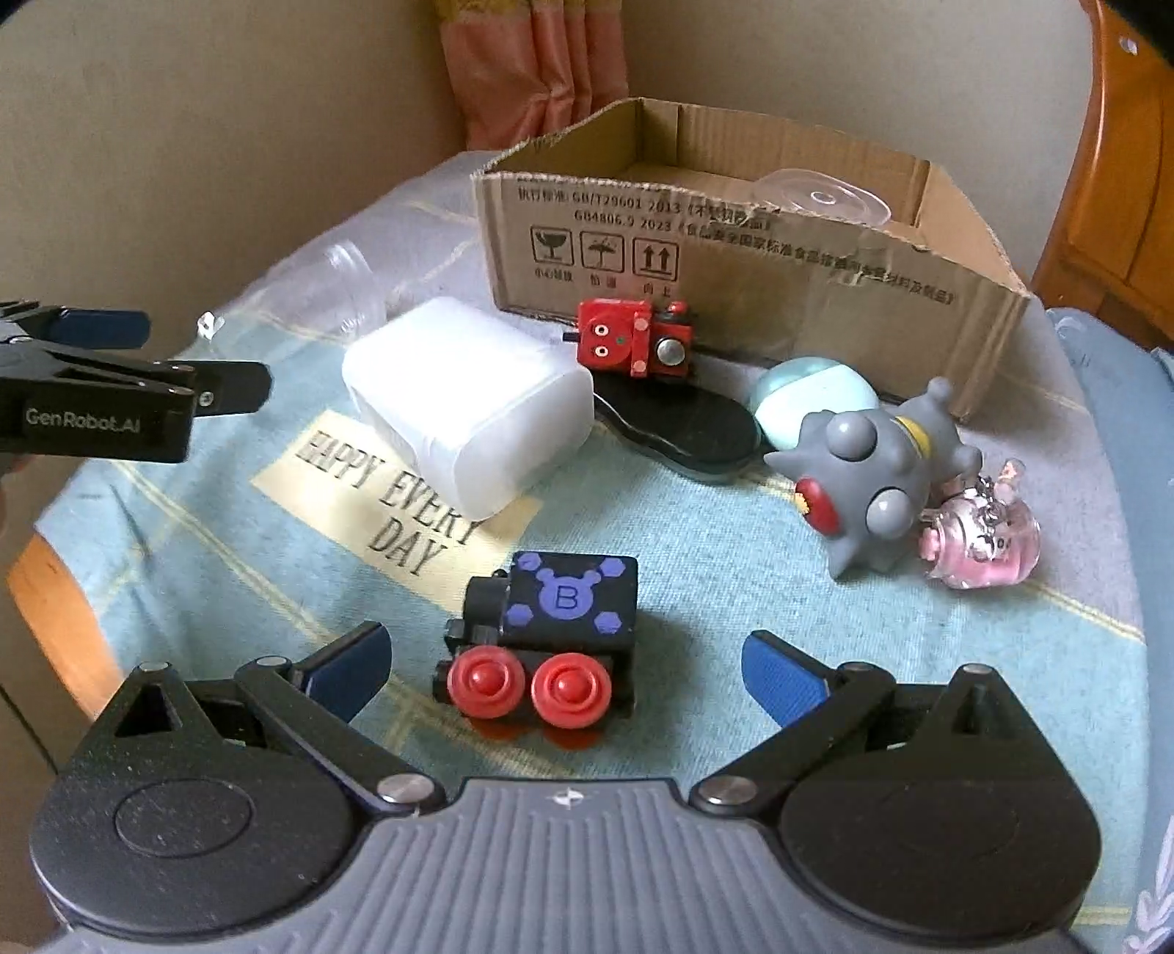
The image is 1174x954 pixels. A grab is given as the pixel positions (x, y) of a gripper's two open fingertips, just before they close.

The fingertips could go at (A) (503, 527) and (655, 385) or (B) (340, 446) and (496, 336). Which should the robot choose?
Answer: B

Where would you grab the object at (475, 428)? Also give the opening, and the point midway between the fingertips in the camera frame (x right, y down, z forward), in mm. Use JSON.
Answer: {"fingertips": [[398, 500], [596, 393]], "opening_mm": 87, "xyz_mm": [-24, -22, 200]}

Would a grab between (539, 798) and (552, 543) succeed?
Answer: Yes

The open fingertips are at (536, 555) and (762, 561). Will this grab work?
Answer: No

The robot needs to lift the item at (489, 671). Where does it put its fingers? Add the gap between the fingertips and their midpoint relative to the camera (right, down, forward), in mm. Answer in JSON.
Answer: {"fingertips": [[421, 649], [669, 663]], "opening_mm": 74, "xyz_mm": [-8, 45, 154]}

